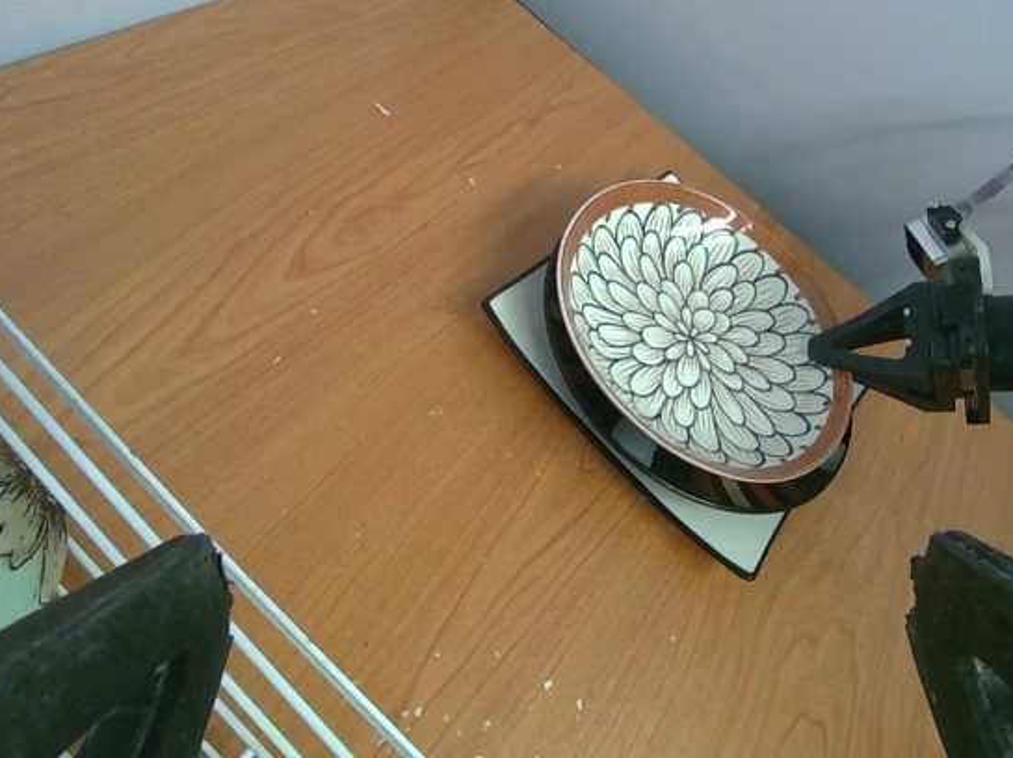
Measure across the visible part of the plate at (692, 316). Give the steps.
Real size: about 20.8 cm
Edges: (581, 208), (830, 456)
Size in pixels = sqrt((830 - 581)^2 + (456 - 208)^2) = 351 px
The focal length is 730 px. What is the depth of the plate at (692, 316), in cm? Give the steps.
Depth = focal length * real size / size in pixels = 730 * 20.8 / 351 = 43.3 cm
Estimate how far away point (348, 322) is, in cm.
39.8
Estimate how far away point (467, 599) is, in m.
0.346
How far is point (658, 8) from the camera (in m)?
0.647
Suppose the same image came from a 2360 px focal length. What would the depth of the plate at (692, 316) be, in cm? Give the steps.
Depth = focal length * real size / size in pixels = 2360 * 20.8 / 351 = 139.9 cm
